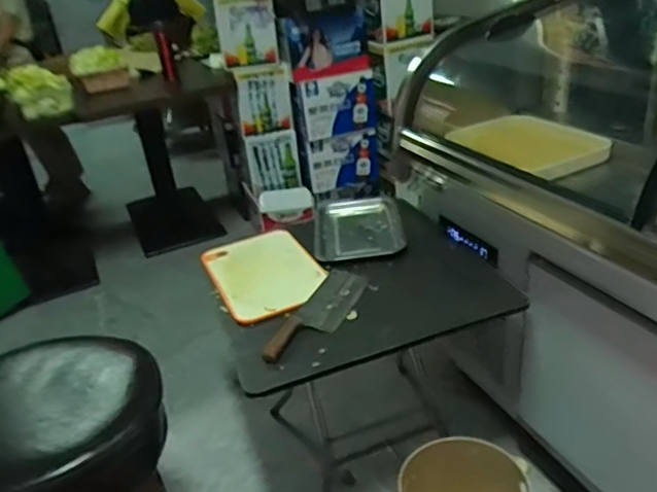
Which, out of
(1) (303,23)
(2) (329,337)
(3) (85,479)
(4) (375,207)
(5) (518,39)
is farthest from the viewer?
(1) (303,23)

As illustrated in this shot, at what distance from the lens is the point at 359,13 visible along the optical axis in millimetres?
2052

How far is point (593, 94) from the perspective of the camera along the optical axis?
4.804 ft

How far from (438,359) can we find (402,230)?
1.156 ft

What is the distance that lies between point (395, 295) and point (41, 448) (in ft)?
2.304

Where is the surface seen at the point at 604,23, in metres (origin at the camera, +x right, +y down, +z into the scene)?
(0.694, -0.560, 1.439)

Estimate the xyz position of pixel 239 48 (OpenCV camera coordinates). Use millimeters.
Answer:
(-317, -703, 2043)

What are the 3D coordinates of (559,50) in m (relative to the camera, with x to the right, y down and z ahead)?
(0.580, -0.489, 1.437)

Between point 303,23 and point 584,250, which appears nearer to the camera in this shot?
point 584,250

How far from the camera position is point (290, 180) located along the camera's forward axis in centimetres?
239.7

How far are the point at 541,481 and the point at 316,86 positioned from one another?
147.7 centimetres

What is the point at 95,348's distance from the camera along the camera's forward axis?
1.226 metres

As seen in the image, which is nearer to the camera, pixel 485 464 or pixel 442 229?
pixel 485 464

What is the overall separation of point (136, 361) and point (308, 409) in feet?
1.824

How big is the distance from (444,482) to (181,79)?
1.823 metres

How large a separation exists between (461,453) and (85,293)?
73.07 inches

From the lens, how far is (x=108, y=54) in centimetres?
212.4

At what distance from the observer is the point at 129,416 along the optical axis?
1016mm

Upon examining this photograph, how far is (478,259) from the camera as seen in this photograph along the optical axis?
49.18 inches

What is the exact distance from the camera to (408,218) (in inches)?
57.93

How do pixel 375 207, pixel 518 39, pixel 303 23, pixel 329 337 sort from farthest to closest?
1. pixel 303 23
2. pixel 375 207
3. pixel 518 39
4. pixel 329 337

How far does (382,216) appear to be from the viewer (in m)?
1.485

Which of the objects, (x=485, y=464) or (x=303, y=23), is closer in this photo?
(x=485, y=464)
